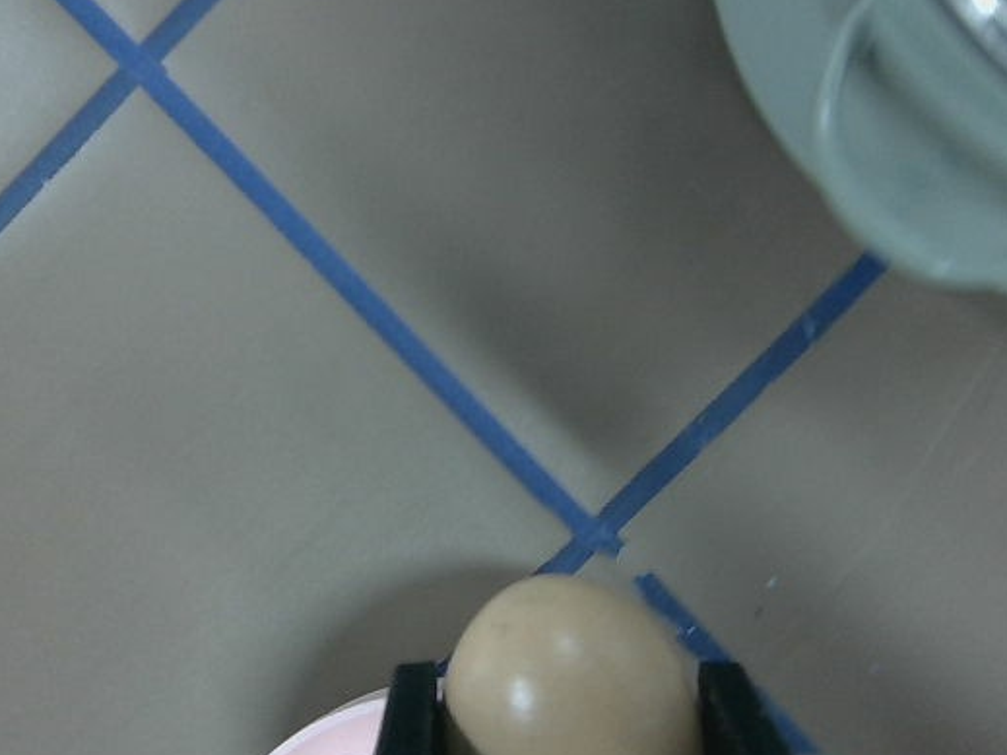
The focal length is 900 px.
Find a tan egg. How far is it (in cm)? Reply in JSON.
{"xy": [575, 742], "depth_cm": 13.3}
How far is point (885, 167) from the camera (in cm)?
22.6
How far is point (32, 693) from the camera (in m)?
0.335
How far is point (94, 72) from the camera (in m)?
0.328
